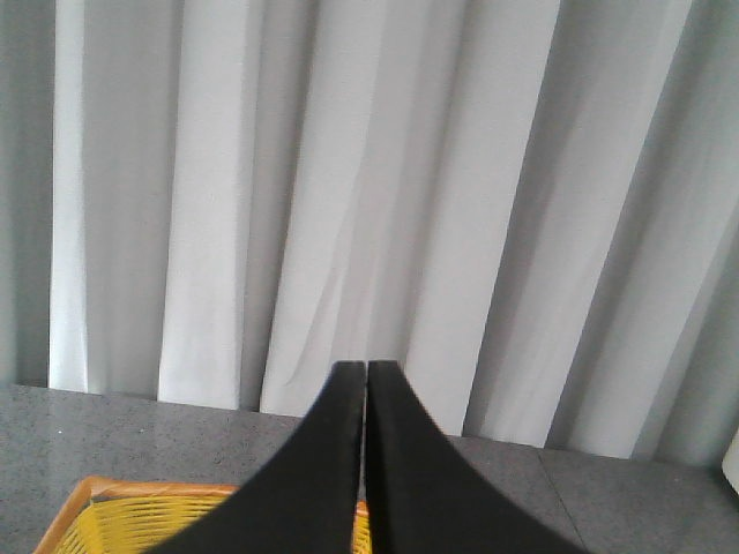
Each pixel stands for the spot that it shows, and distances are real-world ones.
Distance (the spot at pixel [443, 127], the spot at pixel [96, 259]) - 43.7 cm.
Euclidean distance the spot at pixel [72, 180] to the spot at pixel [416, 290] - 41.9 cm.
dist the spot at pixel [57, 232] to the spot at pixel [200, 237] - 16.0 cm.
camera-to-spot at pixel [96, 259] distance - 67.2 cm.
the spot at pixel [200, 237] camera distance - 66.3 cm.
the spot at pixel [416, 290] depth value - 73.1 cm.
